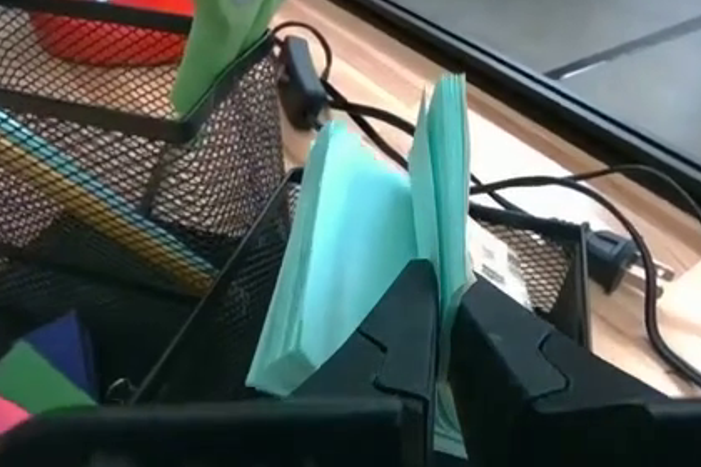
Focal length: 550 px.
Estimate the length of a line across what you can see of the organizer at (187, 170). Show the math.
True span ≈ 7.5 cm
Opposite edges: (46, 236), (103, 4)
Span in the image = √((103 - 46)² + (236 - 4)²) = 239 px
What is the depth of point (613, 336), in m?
0.206
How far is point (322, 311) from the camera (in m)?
0.102
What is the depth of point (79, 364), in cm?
16.3
